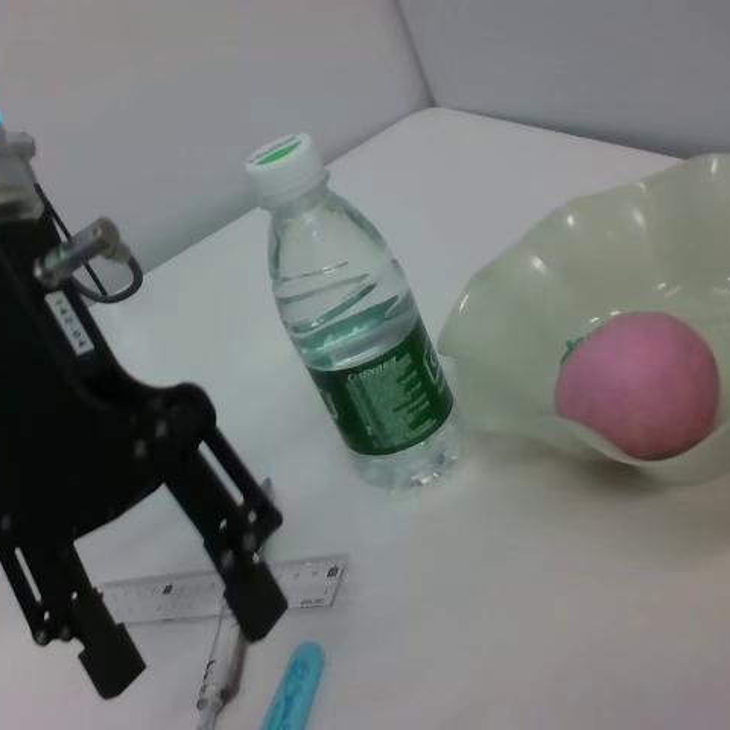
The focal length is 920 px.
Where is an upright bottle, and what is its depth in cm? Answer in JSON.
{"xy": [358, 341], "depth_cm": 40.7}
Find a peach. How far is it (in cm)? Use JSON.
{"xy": [637, 385], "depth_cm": 37.3}
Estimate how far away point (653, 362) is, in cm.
37.4
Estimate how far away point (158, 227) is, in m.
0.858
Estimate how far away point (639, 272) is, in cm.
48.2
